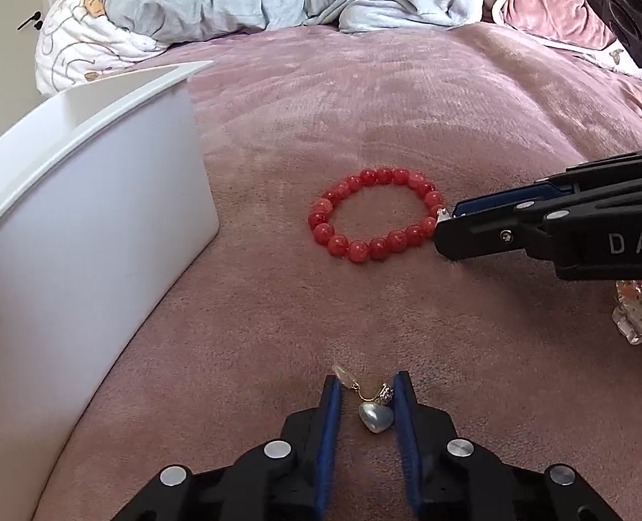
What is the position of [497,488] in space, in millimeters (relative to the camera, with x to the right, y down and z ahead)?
(36, 47, 52)

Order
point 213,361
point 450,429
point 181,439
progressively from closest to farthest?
point 450,429
point 181,439
point 213,361

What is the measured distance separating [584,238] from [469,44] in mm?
484

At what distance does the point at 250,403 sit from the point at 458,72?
0.35 m

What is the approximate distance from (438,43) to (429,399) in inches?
18.60

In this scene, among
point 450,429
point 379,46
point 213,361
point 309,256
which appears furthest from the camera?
point 379,46

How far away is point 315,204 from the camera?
0.18 m

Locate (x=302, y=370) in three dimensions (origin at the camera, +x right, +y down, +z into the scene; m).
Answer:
(-0.007, 0.039, 0.117)

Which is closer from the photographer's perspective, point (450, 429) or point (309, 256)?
point (450, 429)

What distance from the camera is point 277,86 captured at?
325 mm

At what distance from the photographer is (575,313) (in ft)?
0.35

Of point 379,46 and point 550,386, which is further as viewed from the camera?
point 379,46

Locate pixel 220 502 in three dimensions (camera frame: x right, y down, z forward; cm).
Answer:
(-2.5, 5.4, 6.1)

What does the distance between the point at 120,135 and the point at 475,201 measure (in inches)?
5.97

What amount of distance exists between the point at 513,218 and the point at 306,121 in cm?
18.8

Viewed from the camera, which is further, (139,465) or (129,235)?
(129,235)

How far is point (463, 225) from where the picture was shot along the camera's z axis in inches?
5.05

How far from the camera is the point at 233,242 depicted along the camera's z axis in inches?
6.75

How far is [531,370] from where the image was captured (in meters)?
0.10

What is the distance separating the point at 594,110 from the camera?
0.22 metres

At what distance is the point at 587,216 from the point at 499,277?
0.212 ft

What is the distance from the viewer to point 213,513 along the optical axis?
0.197ft

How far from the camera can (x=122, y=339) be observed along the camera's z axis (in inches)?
5.34
